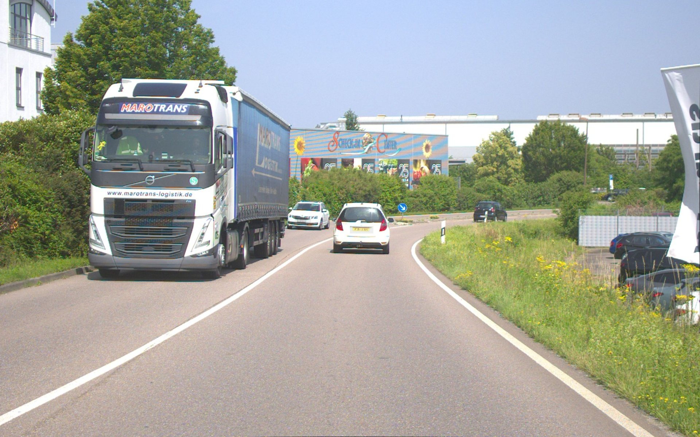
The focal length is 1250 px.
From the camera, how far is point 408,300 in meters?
19.6

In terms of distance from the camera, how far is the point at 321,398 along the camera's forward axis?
9747 mm

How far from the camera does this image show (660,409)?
8.86m

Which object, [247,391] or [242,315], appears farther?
[242,315]

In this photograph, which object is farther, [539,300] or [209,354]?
[539,300]

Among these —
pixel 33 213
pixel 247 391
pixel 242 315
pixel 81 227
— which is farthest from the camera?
pixel 81 227

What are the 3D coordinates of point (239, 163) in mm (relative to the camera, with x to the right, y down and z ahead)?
(-2118, -984, 24397)

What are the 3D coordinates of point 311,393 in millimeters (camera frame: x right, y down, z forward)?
(-290, 1427, 9969)

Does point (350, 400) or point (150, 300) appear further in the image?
point (150, 300)

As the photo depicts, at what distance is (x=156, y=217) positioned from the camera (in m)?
24.0

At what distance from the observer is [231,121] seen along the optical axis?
967 inches

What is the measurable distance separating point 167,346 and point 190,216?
11.0 metres

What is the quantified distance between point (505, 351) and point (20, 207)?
15.5 meters

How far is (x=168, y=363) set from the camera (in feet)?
37.9

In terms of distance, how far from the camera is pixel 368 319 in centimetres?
1641

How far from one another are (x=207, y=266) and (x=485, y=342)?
11033 mm

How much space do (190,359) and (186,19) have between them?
36931 millimetres

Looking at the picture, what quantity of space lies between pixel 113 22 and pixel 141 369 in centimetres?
3729

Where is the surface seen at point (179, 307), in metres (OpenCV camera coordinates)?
(-2.43, 1.35, 18.11)

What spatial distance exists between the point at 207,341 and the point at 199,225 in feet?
34.5

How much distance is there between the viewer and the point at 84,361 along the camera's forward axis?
1197cm

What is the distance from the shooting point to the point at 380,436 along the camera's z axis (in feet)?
26.9

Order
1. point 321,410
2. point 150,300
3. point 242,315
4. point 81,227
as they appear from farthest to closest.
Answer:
1. point 81,227
2. point 150,300
3. point 242,315
4. point 321,410
